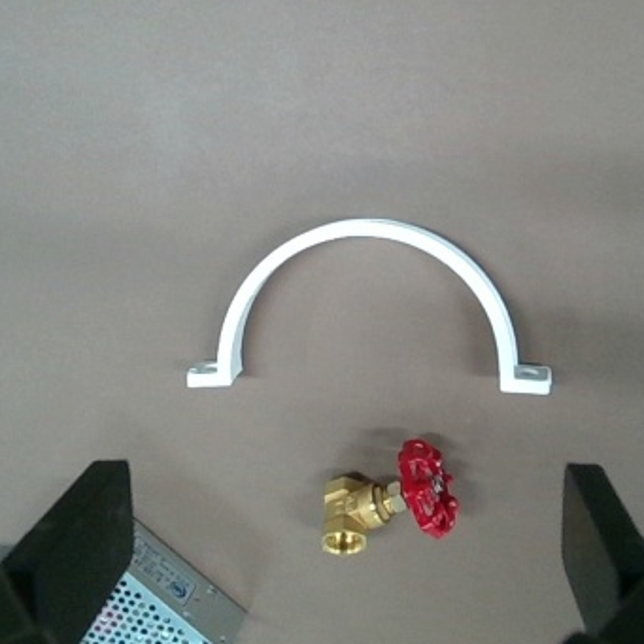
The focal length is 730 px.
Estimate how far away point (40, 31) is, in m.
0.41
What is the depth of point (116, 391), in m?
0.44
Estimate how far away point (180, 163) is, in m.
0.41
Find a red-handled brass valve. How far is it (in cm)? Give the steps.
Position in the image: (359, 503)
Endpoints: (325, 508), (447, 484)
Size in the image = sqrt((447 - 325)^2 + (508 - 484)^2) = 124 px
Actual size: about 7.0 cm
Distance from the camera = focal length * actual size / size in the image = 730 * 7.0 / 124 = 41.2 cm
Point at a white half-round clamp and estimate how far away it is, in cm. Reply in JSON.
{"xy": [520, 378], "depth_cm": 38.6}
